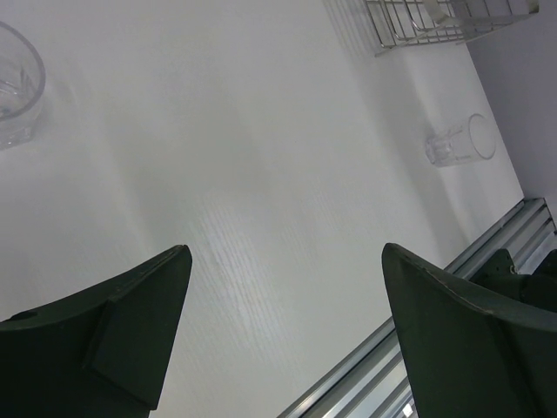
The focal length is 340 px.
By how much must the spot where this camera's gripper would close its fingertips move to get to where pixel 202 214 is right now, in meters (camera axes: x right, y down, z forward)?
(-0.074, -0.015, 0.157)

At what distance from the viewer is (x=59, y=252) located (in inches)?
9.64

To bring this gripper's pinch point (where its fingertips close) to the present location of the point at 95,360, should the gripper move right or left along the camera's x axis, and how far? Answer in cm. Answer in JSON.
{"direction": "left", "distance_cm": 4.4}

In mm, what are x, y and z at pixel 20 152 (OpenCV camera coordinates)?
(-190, -41, 243)

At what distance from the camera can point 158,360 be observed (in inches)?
4.49

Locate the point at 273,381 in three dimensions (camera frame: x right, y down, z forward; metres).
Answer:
(-0.009, 0.160, 0.315)

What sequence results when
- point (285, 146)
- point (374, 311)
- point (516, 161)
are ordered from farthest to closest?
point (516, 161) > point (374, 311) > point (285, 146)

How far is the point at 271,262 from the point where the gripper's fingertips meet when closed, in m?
0.188

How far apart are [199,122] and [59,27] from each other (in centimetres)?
12.9

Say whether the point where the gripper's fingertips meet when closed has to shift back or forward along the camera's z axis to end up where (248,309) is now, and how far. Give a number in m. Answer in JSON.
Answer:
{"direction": "forward", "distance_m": 0.165}

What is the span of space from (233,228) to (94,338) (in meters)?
0.242

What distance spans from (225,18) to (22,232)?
27.4 centimetres

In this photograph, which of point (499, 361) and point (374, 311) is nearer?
point (499, 361)

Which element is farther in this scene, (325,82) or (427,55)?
(427,55)

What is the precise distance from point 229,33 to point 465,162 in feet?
1.148

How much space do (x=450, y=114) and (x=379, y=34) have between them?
7.04 inches

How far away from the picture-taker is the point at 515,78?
24.45 inches

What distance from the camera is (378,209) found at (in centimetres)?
42.4

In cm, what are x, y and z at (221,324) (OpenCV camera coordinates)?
(-5.4, 10.1, 29.8)

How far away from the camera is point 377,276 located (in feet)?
1.329

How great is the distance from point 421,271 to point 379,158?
352 millimetres

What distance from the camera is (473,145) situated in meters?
0.441

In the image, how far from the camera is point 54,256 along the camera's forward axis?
24.3 cm

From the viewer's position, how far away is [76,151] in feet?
0.857

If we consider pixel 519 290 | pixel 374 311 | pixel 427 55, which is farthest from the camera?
pixel 427 55

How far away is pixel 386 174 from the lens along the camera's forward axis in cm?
44.3

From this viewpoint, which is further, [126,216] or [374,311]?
[374,311]
